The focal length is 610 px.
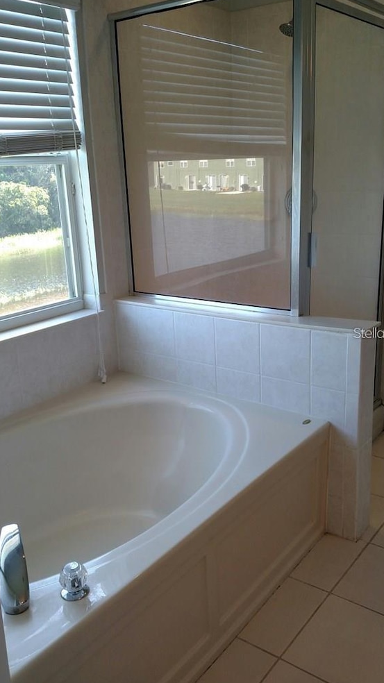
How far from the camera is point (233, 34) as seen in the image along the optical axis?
277 cm

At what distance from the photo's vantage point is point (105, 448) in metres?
2.58

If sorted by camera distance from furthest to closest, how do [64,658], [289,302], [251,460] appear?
[289,302] > [251,460] > [64,658]

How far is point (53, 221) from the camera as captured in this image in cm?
263

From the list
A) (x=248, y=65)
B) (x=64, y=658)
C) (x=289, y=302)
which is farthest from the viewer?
(x=248, y=65)

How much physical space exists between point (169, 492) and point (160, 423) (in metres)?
0.30

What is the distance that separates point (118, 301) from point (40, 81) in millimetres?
989

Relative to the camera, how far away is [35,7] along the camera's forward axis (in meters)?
2.31

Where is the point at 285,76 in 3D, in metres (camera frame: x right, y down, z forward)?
(0.40, -1.13, 2.58)

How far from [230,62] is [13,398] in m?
1.90

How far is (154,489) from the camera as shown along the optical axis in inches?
99.5

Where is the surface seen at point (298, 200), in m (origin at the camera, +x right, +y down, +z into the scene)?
(0.41, -0.53, 2.30)

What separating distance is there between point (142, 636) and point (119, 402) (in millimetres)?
1154

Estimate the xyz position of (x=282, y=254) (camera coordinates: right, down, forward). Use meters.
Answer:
(0.40, -0.39, 2.70)

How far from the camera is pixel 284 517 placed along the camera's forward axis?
2192 millimetres

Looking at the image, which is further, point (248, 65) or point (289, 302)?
point (248, 65)

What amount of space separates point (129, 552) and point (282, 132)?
75.7 inches

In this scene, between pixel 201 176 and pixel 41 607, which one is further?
pixel 201 176

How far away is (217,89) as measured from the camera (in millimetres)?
2943

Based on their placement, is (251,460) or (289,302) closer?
(251,460)

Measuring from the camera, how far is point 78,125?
2.58 m

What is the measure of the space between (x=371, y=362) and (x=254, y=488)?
683 mm

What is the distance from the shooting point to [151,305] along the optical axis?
2754 millimetres
